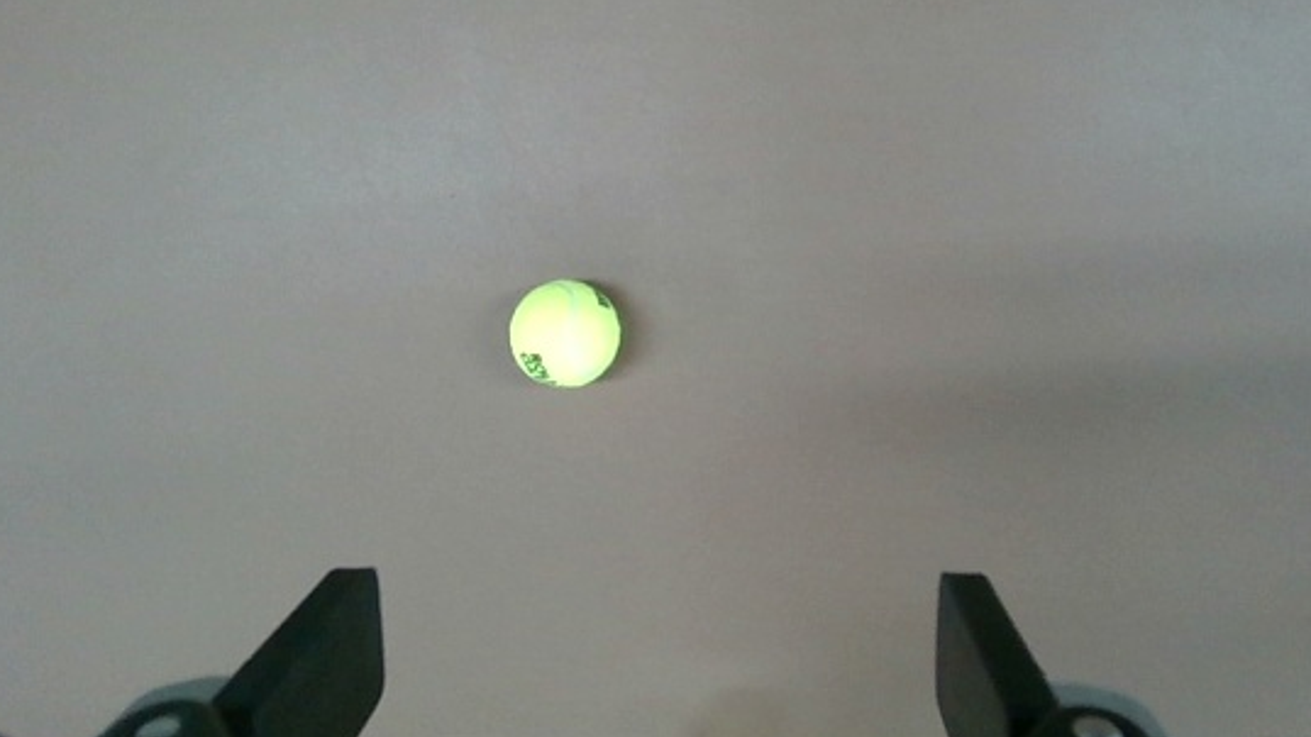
depth of the tennis ball located at 567,330 (mm) ... 577
the tennis ball located at 567,330 - width (mm) ... 66
